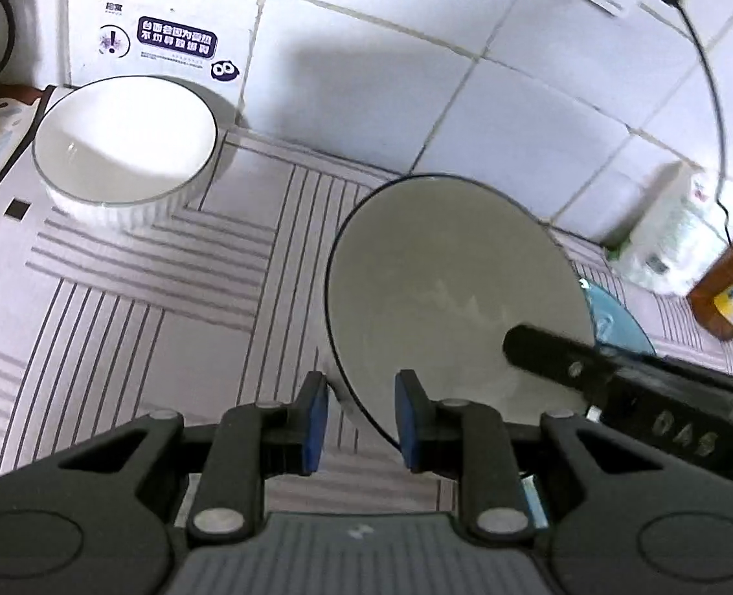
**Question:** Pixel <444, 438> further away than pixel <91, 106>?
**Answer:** no

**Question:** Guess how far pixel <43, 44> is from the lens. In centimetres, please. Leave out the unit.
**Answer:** 25.2

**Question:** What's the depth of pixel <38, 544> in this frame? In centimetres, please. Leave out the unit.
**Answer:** 4.9

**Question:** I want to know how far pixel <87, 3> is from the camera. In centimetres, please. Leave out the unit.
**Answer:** 23.0

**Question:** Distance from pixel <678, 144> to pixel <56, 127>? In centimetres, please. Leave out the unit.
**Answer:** 42.6

